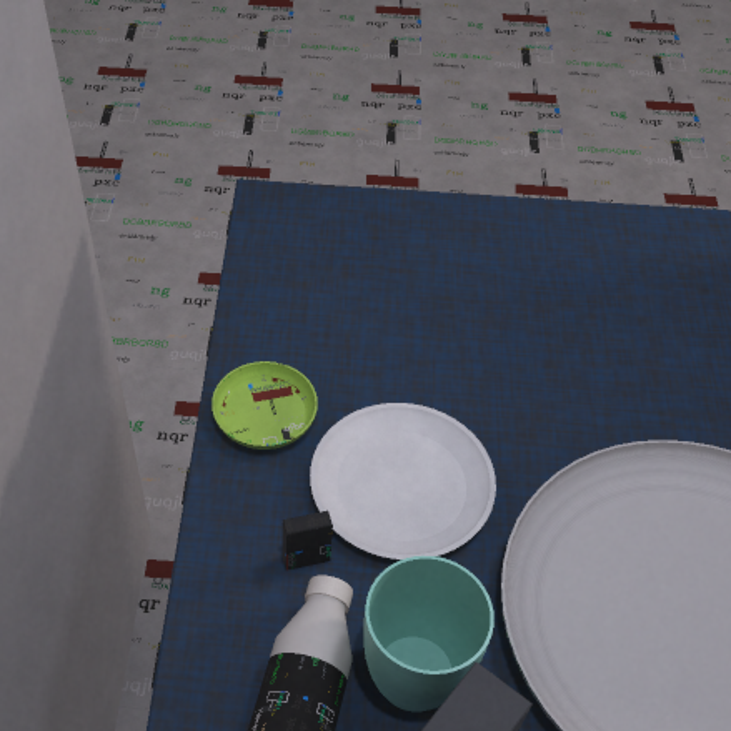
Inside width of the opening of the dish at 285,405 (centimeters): 7.6 cm
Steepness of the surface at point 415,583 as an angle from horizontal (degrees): 87°
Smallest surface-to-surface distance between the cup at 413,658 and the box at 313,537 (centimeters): 6.2 cm
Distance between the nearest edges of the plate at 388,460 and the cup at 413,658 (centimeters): 4.7 cm
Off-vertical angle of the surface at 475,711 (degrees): 90°
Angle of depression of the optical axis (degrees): 51°
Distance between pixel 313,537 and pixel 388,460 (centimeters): 11.0 cm
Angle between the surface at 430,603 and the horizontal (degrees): 82°
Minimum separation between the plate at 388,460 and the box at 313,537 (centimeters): 0.9 cm
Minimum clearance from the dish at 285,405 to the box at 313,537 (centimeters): 8.2 cm
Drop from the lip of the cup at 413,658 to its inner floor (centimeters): 8.8 cm
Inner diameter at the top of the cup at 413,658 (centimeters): 7.1 cm
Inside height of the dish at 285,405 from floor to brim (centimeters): 1.4 cm
